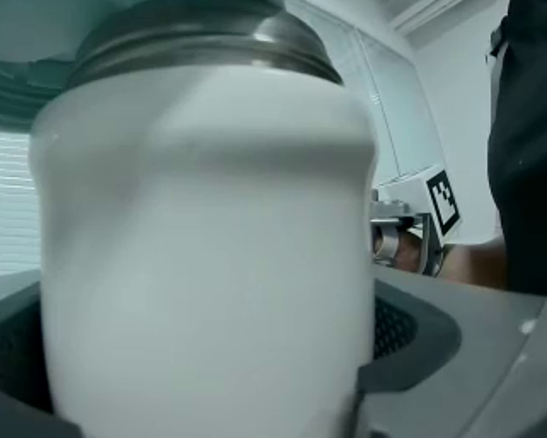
In this photo, of point <0, 167> and point <321, 2>, the one closer to the camera is point <0, 167>.
From point <21, 155> to point <411, 33> it is 11.1 ft.
Point <437, 128> lies at roughly 7.8 ft from the camera.
Point <321, 2> lies at a distance from point <421, 84> of about 5.0 ft.
Of point <411, 33> and point <9, 195>, the one farther from the camera is point <411, 33>.
Looking through the camera, point <421, 84> is about 7.7 ft away.
The camera sees point <21, 155> at a depth of 1.5 ft.
